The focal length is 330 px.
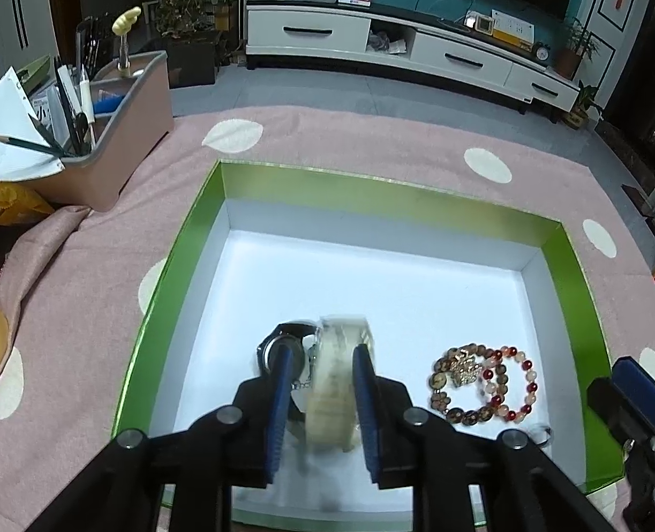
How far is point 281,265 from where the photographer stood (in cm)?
25.2

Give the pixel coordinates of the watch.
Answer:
(279, 345)

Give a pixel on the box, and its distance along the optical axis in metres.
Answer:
[374, 187], 0.218 metres

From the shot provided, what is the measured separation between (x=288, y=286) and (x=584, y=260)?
0.347m

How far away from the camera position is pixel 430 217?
0.236 m

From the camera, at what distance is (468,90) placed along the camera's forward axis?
1591 mm

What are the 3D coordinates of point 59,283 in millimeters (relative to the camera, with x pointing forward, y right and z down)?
(215, -231, 15)

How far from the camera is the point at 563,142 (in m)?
1.577

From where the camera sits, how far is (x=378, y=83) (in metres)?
1.526

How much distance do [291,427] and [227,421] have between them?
125 millimetres

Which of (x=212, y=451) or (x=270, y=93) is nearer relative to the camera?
(x=212, y=451)

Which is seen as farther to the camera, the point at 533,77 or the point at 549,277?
the point at 533,77

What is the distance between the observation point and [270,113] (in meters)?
0.376

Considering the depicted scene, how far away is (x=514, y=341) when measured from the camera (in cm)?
23.5

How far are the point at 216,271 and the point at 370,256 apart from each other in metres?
0.123

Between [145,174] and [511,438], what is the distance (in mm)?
363

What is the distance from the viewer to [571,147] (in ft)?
5.139

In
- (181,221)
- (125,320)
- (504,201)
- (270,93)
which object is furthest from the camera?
(270,93)

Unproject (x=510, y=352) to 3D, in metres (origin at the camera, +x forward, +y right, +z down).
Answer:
(0.221, 0.143, 0.066)

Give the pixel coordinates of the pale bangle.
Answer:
[339, 386]
